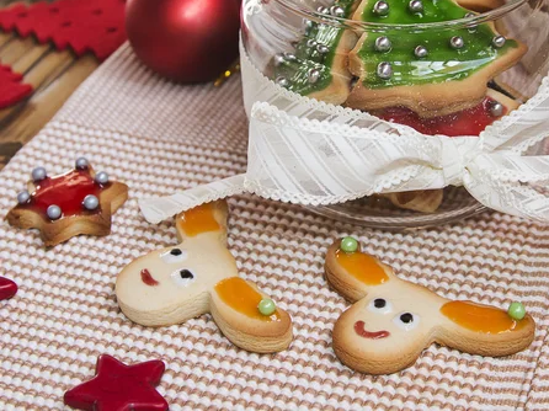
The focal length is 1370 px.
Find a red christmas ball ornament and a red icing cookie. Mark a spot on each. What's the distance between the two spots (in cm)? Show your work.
Red christmas ball ornament: pixel (187, 17), depth ≈ 63.2 cm
Red icing cookie: pixel (454, 119), depth ≈ 53.0 cm
Gap across the image ≈ 12.7 cm
Depth gap = 63.2 - 53.0 = 10.2 cm
Total distance = √(gap across the image² + depth gap²) = √(12.7² + 10.2²) = 16.3 cm
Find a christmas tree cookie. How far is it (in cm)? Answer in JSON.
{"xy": [420, 48], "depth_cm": 51.5}
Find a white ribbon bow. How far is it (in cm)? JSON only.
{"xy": [421, 160], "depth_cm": 52.1}
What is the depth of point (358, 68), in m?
0.518
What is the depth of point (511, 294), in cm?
53.4
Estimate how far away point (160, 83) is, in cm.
66.0
